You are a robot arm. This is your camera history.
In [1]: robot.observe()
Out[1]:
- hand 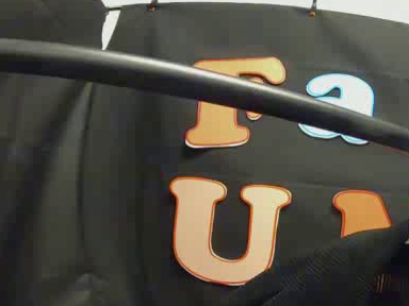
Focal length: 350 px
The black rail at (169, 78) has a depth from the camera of 0.17 m.
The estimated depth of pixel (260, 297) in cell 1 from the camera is 0.26 m.
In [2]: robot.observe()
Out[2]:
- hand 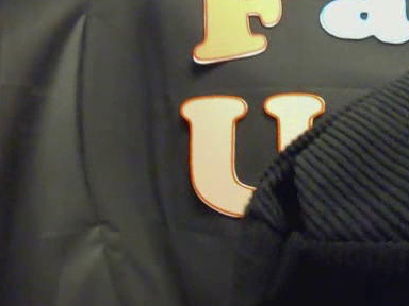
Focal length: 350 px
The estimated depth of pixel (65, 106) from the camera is 0.82 m.
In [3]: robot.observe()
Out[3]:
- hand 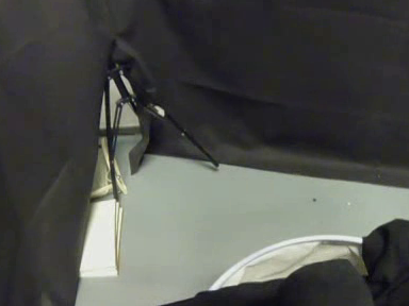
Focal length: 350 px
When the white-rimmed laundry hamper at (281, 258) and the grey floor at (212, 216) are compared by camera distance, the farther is the grey floor.
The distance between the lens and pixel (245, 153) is 1.16 m.
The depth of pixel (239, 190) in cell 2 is 0.77 m.
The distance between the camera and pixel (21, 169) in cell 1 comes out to 0.76 m.
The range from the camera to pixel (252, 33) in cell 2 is 0.78 m.
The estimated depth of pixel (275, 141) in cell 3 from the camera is 1.11 m.
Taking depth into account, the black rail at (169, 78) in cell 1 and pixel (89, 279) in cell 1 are 0.91 m apart.
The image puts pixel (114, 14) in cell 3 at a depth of 0.82 m.
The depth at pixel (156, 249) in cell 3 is 0.96 m.
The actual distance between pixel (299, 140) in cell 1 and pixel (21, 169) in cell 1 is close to 0.73 m.
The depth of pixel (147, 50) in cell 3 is 0.94 m.
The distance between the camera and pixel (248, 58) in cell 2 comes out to 0.78 m.
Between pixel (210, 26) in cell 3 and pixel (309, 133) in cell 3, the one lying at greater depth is pixel (309, 133) in cell 3.
